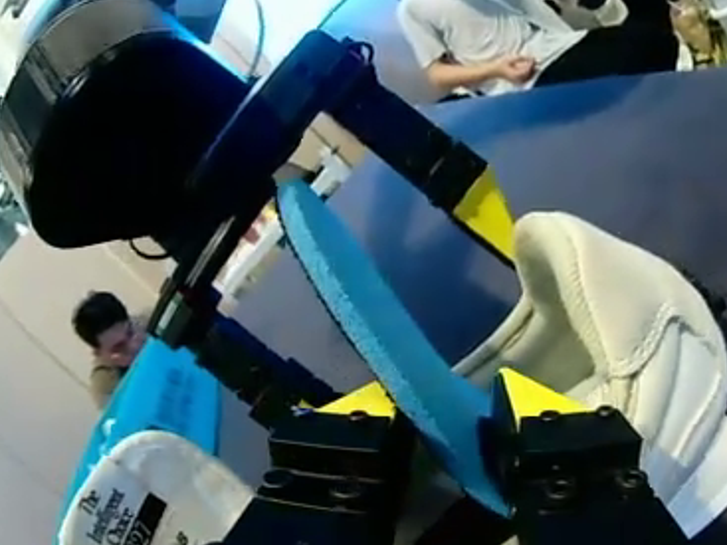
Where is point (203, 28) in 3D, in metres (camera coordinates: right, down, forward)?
(-0.124, -0.163, 0.247)

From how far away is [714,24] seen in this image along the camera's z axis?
111.0 centimetres

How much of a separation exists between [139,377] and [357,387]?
0.351 m

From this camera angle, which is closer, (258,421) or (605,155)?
(258,421)

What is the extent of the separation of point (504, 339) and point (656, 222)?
15.3 cm

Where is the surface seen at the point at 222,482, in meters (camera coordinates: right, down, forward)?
(-0.052, 0.073, 0.128)

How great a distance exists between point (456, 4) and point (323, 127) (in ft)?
3.720

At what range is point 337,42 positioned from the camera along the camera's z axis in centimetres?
12.4

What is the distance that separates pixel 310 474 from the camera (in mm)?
77

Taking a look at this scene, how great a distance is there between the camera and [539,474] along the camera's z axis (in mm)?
67

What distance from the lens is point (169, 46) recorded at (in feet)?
0.283

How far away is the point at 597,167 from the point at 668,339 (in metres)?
0.247

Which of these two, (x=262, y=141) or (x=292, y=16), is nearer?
(x=262, y=141)

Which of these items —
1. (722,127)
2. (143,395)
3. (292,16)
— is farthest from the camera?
(292,16)

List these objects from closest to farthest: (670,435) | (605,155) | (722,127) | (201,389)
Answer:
(670,435), (722,127), (605,155), (201,389)

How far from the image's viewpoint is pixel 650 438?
3.21 inches

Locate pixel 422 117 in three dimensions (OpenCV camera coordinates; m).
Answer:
(0.019, -0.052, 0.133)

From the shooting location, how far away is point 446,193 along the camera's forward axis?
0.434 ft

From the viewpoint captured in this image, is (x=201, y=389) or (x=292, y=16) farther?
(x=292, y=16)

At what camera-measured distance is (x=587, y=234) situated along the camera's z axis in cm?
8.8

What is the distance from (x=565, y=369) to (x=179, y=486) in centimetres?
13.8

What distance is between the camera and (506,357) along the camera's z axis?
0.441 feet

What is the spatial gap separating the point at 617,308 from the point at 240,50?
7.497 feet
